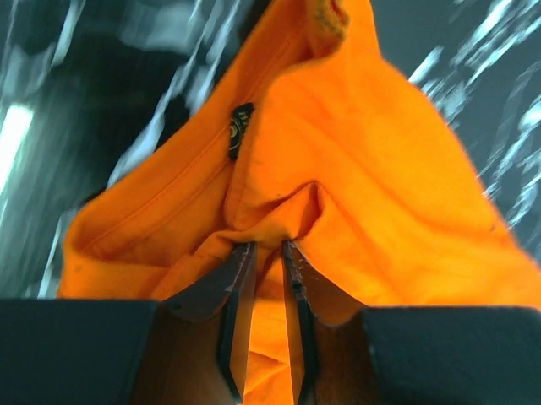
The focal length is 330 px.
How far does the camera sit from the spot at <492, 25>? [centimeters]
About 17.6cm.

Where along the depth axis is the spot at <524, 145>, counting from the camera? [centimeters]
Approximately 23.1cm.

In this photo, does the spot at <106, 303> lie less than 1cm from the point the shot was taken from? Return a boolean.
False

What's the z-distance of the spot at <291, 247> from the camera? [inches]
Depth: 5.2in.

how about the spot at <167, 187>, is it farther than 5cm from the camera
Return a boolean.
True

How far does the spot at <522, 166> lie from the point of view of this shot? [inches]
9.4in, roughly.

